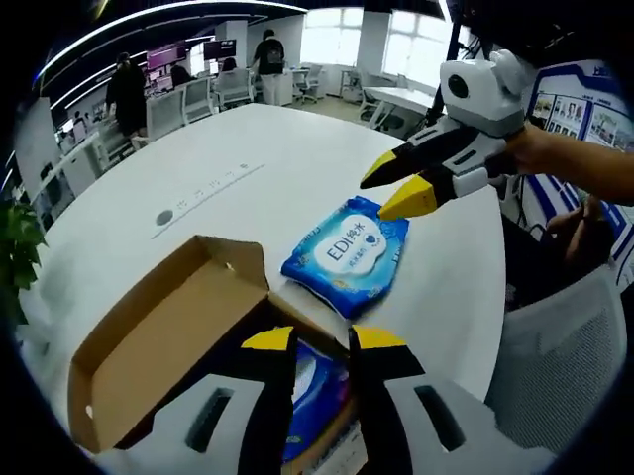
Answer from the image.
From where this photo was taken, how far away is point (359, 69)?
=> ~368.1 cm.
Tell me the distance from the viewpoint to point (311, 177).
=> ~42.0 cm.
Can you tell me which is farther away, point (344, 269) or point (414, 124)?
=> Point (414, 124).
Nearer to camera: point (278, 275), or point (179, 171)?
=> Point (278, 275).
